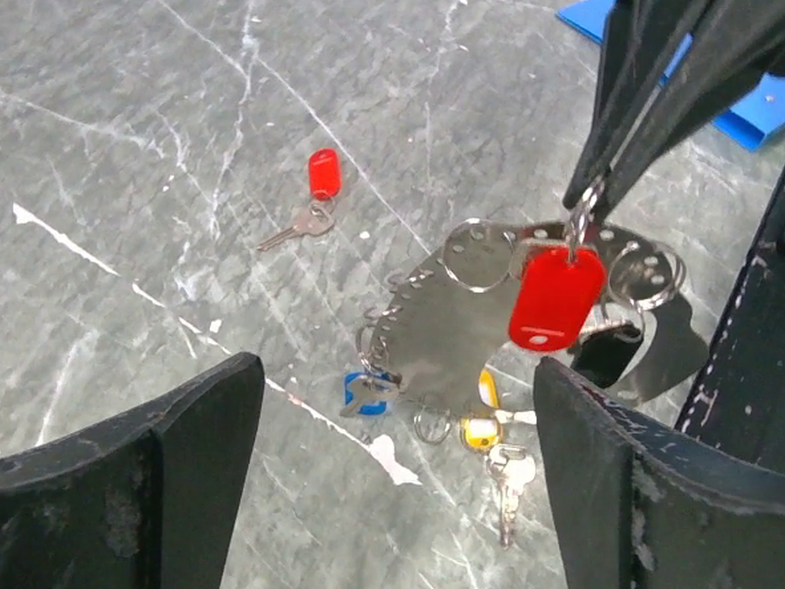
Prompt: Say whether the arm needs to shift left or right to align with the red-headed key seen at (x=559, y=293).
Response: right

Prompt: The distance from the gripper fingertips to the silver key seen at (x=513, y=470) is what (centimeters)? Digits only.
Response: 18.2

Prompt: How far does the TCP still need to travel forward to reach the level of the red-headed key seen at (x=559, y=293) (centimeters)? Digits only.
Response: 2.6

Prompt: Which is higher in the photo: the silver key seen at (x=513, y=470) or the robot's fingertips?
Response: the robot's fingertips

